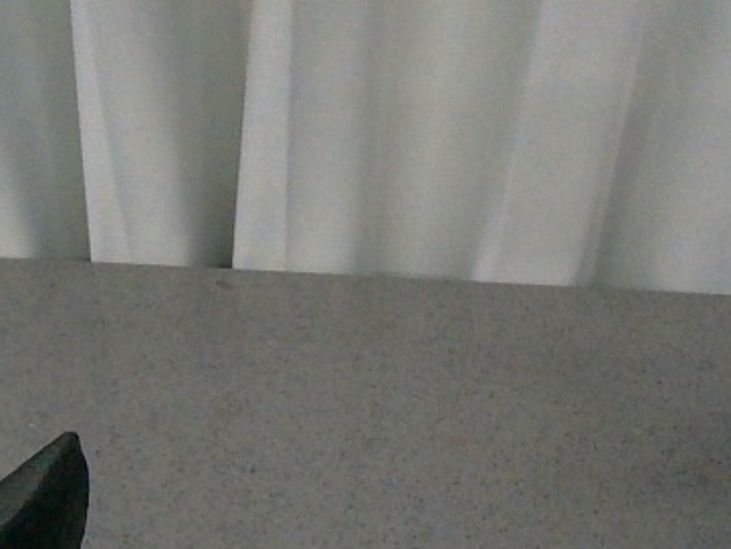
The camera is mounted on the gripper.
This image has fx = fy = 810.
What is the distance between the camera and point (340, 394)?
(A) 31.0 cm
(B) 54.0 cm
B
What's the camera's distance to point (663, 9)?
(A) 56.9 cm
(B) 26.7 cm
A
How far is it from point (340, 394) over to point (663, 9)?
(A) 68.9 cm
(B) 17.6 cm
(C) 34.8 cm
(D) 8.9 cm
C
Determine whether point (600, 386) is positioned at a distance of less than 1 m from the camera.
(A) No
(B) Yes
B
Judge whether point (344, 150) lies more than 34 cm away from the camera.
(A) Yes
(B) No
A
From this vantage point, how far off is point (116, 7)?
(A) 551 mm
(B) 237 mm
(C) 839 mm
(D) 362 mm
A
